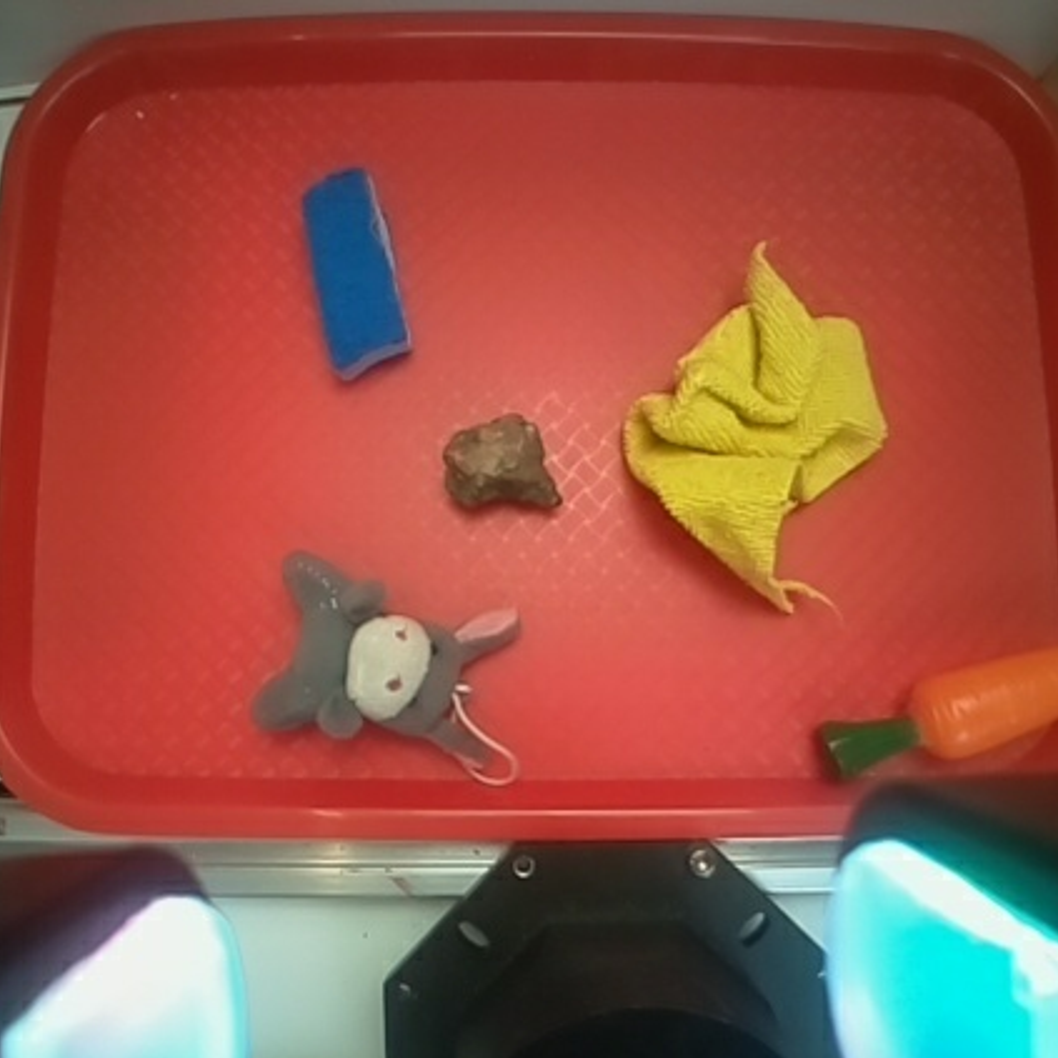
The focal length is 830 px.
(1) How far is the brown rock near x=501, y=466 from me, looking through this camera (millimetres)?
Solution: It's 296 millimetres away.
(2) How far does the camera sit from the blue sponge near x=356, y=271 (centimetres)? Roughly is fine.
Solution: I'd estimate 31 centimetres.
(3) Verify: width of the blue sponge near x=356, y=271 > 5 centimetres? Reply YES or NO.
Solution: NO.
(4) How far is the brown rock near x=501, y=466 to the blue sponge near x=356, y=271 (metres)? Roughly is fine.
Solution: I get 0.10 metres.
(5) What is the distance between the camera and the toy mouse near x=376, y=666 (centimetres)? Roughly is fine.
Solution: Maybe 28 centimetres.
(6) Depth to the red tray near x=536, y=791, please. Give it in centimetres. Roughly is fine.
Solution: Approximately 30 centimetres.
